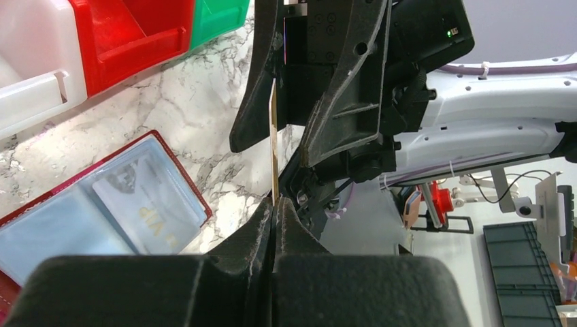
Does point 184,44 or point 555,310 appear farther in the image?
point 555,310

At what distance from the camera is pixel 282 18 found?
0.718 feet

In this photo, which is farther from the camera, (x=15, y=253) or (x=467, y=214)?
(x=467, y=214)

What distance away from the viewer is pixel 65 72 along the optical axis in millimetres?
181

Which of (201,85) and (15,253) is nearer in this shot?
(15,253)

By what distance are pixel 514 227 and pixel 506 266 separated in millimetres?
379

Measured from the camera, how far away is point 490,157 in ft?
2.158

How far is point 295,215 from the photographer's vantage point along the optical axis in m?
0.117

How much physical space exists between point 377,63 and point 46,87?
20.8 cm

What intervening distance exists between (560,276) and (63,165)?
9.478 ft

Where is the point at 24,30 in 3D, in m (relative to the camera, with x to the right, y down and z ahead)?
(-0.159, -0.081, 0.175)

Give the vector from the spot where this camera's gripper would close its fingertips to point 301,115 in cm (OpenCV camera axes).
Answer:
(1.6, -6.2, 10.1)

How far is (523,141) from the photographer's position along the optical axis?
0.358 metres

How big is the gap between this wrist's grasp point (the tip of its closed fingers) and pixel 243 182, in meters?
0.224

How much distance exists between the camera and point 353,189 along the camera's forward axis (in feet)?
2.123

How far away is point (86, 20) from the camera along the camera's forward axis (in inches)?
6.92

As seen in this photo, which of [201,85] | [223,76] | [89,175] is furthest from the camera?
[223,76]

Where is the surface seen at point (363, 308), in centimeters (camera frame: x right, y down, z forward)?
(0.8, 1.5, 3.1)

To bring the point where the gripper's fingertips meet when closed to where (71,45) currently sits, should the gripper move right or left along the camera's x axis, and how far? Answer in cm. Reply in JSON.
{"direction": "left", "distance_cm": 12.5}

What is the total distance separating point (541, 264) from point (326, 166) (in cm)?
257.6

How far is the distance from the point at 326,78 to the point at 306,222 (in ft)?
0.920

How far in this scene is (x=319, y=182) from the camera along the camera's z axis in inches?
19.55

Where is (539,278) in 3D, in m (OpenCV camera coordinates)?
(1.795, 0.807, 2.106)

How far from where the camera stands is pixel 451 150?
0.392 m

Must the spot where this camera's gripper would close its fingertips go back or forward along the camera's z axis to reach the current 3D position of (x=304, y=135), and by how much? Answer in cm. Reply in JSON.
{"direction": "forward", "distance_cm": 2.2}

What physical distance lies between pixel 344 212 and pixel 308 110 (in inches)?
14.50

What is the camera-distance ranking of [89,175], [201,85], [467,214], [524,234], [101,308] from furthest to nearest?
[467,214] > [524,234] > [201,85] > [89,175] > [101,308]
